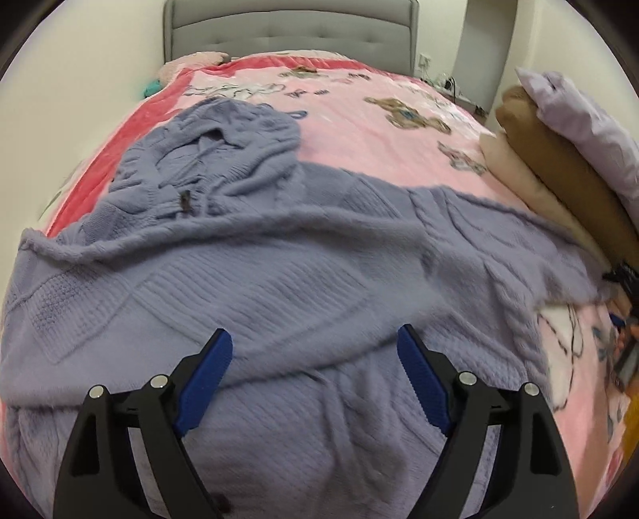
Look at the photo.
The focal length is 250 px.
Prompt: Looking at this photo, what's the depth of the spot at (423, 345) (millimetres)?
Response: 91 millimetres.

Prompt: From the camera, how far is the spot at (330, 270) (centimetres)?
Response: 17.5 centimetres.

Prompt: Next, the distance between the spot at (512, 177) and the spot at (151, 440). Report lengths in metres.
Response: 0.520 metres.

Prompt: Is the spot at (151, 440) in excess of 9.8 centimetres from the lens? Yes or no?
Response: No.

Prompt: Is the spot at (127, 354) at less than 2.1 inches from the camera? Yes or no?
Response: No.

